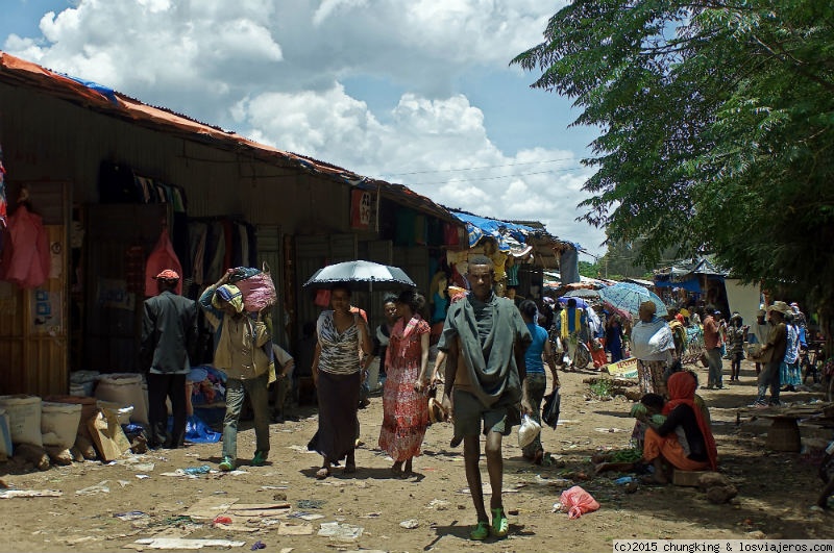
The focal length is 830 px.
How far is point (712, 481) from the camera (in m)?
6.883
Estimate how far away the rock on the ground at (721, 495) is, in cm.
659.4
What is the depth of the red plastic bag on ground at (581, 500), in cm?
637.9
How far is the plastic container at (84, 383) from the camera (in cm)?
882.8
